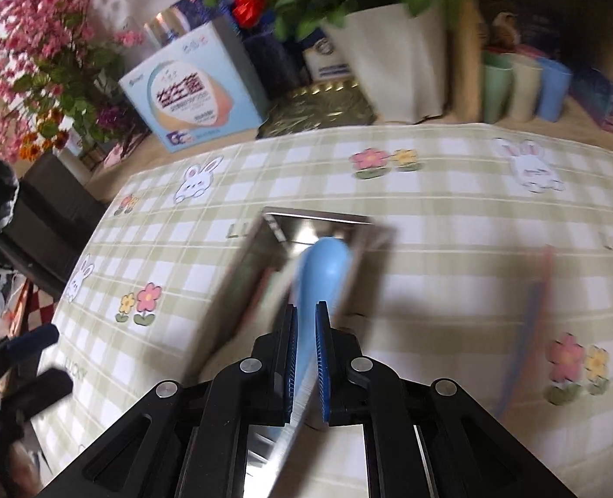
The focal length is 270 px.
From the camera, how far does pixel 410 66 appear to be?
0.259 m

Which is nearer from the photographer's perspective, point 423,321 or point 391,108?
point 423,321

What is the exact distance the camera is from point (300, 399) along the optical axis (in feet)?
0.460

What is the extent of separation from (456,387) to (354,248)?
0.127 meters

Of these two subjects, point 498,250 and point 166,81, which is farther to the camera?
point 166,81

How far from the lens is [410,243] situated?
216mm

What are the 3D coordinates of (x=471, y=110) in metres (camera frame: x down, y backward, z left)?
(-0.182, -0.270, -0.217)

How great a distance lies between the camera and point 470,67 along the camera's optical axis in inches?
8.67

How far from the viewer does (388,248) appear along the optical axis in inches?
8.67

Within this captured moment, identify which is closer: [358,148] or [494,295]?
[494,295]

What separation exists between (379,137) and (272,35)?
13.44 inches

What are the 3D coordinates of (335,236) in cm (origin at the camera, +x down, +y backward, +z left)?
(-1.0, -21.4, -2.3)

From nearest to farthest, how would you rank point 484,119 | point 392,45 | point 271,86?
point 392,45
point 484,119
point 271,86

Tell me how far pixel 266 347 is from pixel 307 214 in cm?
13.8

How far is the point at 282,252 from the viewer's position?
0.249 meters

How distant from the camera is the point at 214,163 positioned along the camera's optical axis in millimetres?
395

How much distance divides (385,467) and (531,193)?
287 mm

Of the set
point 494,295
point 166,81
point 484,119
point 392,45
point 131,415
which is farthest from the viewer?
point 166,81

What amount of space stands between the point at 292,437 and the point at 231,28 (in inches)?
22.41

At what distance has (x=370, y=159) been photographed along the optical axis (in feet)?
0.954

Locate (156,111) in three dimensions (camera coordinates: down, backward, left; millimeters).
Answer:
(-300, -463, 325)

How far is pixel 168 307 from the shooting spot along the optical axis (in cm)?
25.6

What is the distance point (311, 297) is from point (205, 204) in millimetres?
222
